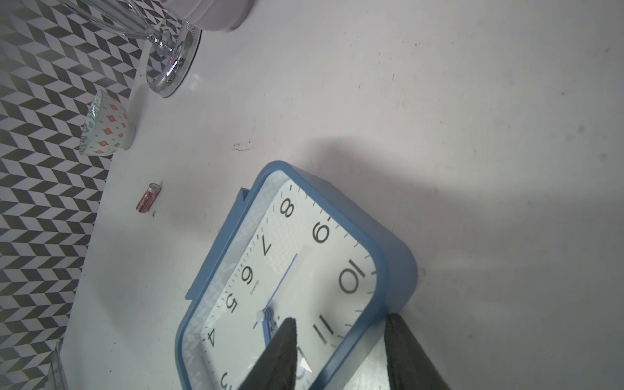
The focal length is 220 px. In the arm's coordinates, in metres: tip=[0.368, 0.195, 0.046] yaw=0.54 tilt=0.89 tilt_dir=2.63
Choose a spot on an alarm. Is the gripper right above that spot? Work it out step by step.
Alarm: at (304, 256)
Where the gripper would land: (337, 318)
Gap right in the picture ≈ -0.019 m
Gap up in the picture ≈ 0.028 m
Picture right, in the arm's axes = (cos(yaw), sin(yaw)) = (cos(0.54), sin(0.54)) = (0.858, 0.514)
Picture up, in the arm's axes = (-sin(yaw), cos(yaw)) = (-0.514, 0.858)
Move = gap right × picture right + gap up × picture up = -0.019 × (0.858, 0.514) + 0.028 × (-0.514, 0.858) = (-0.031, 0.014) m
Target = tip + move = (0.368, 0.195) + (-0.031, 0.014) = (0.337, 0.209) m
Length of the move = √((-0.031)² + 0.014²) = 0.034 m
Lined up (within 0.02 m)? 0.034 ≥ 0.02, so no
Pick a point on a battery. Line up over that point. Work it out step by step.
Battery: at (148, 197)
Where the gripper would land: (337, 318)
Gap right in the picture ≈ -0.295 m
Gap up in the picture ≈ 0.106 m
Picture right, in the arm's axes = (cos(yaw), sin(yaw)) = (cos(0.54), sin(0.54)) = (0.858, 0.514)
Picture up, in the arm's axes = (-sin(yaw), cos(yaw)) = (-0.514, 0.858)
Move = gap right × picture right + gap up × picture up = -0.295 × (0.858, 0.514) + 0.106 × (-0.514, 0.858) = (-0.308, -0.061) m
Target = tip + move = (0.368, 0.195) + (-0.308, -0.061) = (0.060, 0.134) m
Length of the move = √((-0.308)² + (-0.061)²) = 0.314 m
Lined up before moving (within 0.02 m)? 0.314 ≥ 0.02, so no
